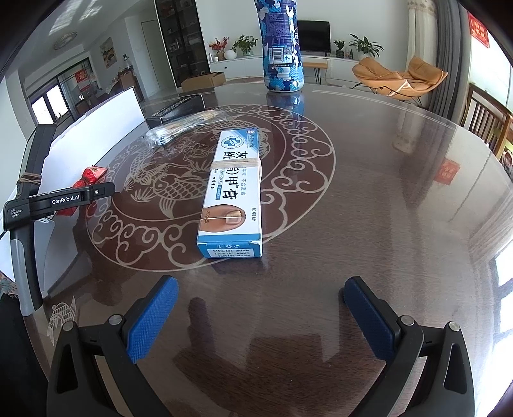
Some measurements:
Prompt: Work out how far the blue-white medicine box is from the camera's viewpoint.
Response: 14.2 cm.

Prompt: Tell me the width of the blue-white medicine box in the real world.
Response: 4.0 cm.

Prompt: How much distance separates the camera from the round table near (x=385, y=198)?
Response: 15.4 cm.

